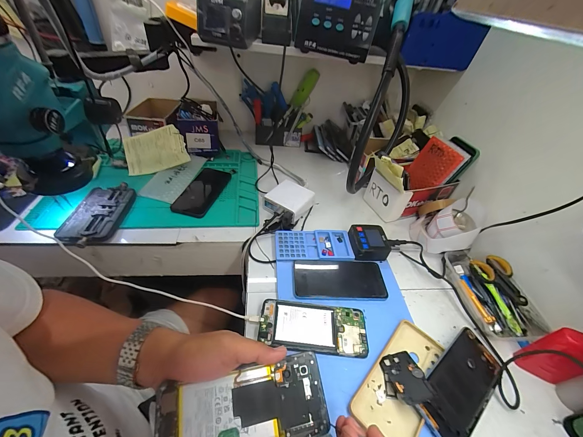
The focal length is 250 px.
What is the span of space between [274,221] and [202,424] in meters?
0.36

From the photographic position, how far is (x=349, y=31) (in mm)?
490

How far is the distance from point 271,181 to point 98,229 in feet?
1.28

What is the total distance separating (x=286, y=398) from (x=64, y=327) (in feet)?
0.89

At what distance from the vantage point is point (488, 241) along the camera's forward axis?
0.51 metres

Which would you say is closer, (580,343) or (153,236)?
(580,343)

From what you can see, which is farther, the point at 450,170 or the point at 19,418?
the point at 450,170

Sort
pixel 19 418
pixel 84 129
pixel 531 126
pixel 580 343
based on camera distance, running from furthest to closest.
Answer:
pixel 531 126, pixel 84 129, pixel 580 343, pixel 19 418

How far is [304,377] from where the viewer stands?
0.28 metres

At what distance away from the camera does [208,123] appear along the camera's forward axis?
648 millimetres

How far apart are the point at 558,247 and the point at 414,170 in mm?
285

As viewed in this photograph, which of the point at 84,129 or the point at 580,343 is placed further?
the point at 84,129

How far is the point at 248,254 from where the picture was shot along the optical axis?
48.5 cm

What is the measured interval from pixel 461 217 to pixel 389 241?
0.17m

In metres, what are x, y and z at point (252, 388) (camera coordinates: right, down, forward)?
(-0.040, 0.178, 0.264)

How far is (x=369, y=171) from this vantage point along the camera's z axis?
0.61 m

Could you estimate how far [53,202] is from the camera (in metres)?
0.52

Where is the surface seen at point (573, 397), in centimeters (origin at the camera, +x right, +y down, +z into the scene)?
(39.4, 25.1, 35.4)

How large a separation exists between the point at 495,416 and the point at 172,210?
24.99 inches

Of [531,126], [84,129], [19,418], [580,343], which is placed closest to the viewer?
[19,418]

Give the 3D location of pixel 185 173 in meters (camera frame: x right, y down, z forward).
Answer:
(-0.262, -0.111, 0.622)

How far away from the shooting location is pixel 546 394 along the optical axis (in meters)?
0.37

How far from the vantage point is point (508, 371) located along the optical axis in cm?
37.7
